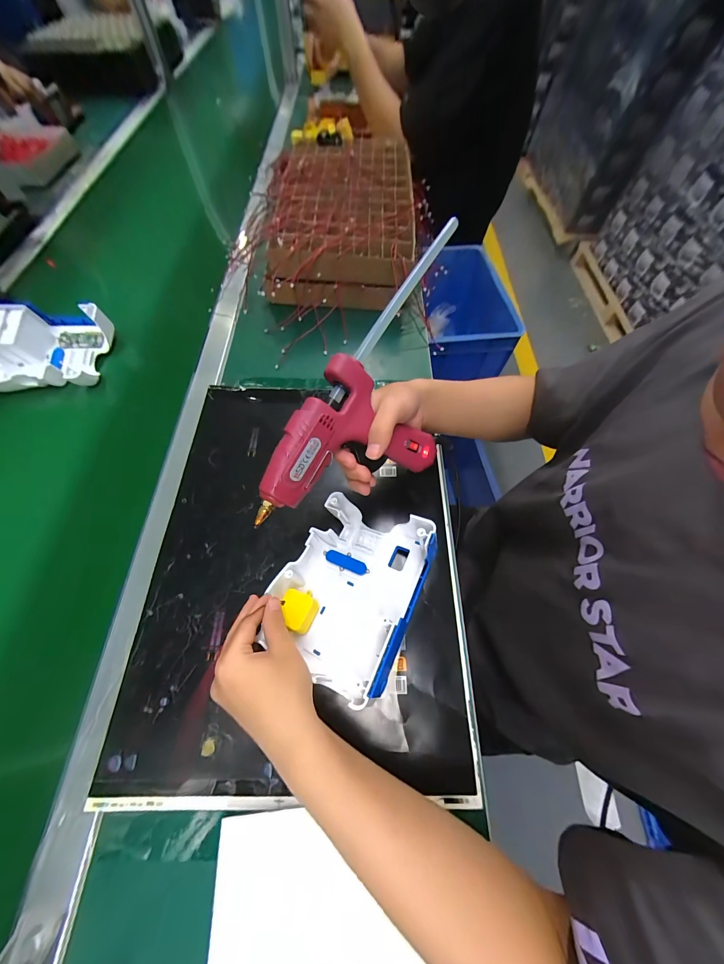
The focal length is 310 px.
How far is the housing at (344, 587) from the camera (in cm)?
33.1
